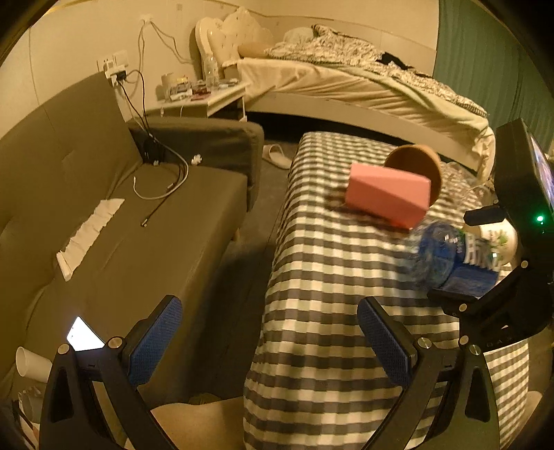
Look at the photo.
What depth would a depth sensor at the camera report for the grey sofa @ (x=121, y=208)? about 550mm
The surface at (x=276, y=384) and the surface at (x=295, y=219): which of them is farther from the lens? the surface at (x=295, y=219)
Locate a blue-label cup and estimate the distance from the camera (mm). (x=447, y=256), 134mm
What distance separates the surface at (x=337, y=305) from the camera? about 172mm
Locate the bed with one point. (x=364, y=87)
